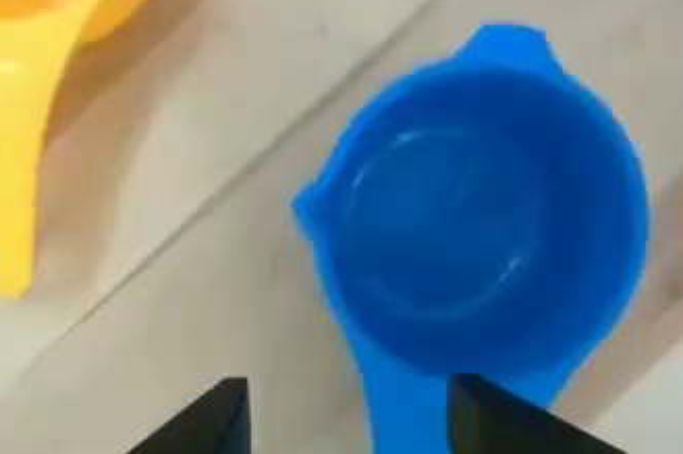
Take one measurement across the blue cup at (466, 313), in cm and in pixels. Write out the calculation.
Physical size ~ 8.1 cm
Edge pixels: (295, 212), (572, 376)
Apparent size = sqrt((572 - 295)**2 + (376 - 212)**2) = 322 px
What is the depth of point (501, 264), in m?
0.205
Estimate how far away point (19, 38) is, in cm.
15.3
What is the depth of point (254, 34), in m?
0.200
